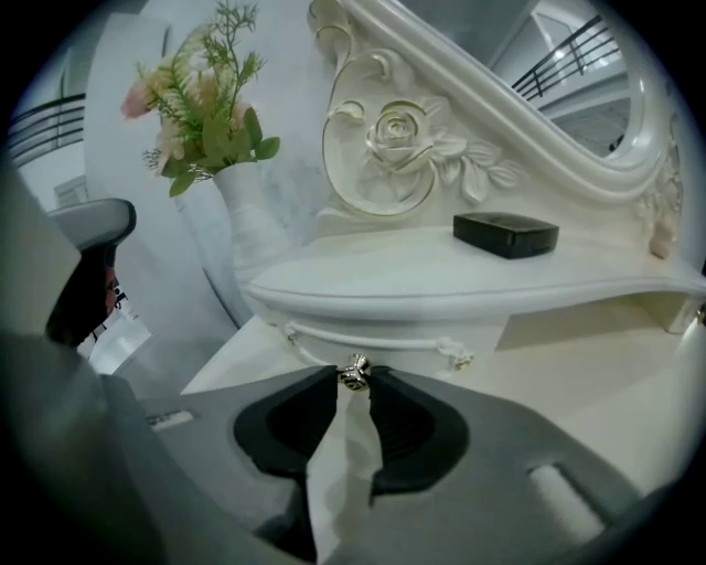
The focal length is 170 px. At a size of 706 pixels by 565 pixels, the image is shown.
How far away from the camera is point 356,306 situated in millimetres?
78

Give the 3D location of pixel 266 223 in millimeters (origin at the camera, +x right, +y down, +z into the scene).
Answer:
(-100, -66, 172)

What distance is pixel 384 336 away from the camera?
8.6cm

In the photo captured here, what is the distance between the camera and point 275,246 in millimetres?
176

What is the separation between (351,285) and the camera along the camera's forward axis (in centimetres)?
9.0

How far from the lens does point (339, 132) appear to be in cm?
14.2

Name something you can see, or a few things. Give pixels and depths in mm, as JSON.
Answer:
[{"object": "raised shelf", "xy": [463, 277], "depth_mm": 76}, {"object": "small metal drawer knob", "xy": [353, 374], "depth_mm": 101}]

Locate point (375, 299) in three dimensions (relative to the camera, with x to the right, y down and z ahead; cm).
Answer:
(1.0, 0.8, 7.6)

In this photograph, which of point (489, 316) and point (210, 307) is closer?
point (489, 316)

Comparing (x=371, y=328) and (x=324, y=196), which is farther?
(x=324, y=196)

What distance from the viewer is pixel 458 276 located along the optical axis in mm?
78

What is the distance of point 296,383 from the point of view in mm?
77

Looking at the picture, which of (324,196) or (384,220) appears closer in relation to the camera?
(384,220)

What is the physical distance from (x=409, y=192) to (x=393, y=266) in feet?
0.348

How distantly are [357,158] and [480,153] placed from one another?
0.126 metres

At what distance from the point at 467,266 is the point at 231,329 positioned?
68.9cm

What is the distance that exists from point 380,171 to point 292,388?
195 millimetres

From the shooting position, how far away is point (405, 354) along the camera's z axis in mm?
95
